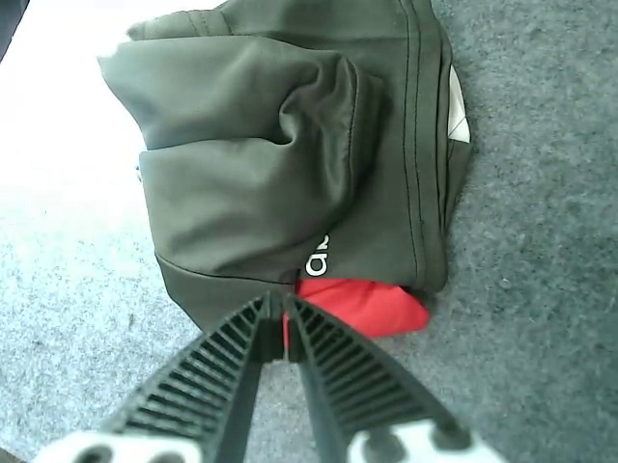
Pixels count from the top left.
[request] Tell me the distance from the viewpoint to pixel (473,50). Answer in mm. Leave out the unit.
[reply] 297
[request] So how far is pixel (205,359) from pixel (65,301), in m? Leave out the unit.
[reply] 0.284
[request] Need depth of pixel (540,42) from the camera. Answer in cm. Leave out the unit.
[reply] 28.7
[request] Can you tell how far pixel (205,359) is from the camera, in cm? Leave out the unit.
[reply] 10.0
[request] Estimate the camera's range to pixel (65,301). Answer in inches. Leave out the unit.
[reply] 13.1
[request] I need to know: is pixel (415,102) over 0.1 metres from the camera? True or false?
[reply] true
